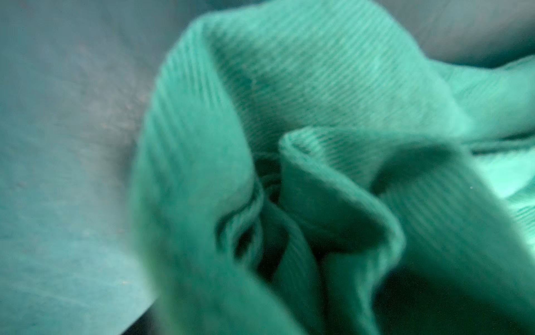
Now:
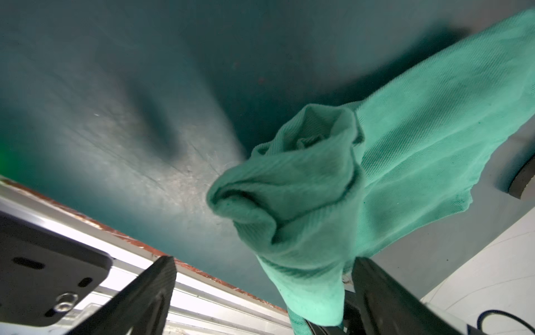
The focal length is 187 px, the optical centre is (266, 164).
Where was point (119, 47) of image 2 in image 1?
out of view
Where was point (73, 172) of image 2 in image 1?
out of view
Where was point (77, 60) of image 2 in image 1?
out of view
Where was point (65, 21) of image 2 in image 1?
out of view
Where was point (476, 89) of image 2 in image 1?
out of view
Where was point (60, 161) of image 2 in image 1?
out of view
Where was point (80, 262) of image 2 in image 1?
out of view
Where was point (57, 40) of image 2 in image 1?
out of view
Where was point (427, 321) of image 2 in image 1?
on the gripper
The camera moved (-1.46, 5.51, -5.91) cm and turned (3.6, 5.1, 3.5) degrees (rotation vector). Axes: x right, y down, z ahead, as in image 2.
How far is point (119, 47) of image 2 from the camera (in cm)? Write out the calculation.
In image 1: out of view, so can't triangulate
Depth ≈ 9.6 cm
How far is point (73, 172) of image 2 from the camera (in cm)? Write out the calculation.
In image 1: out of view, so can't triangulate
Depth ≈ 11.3 cm
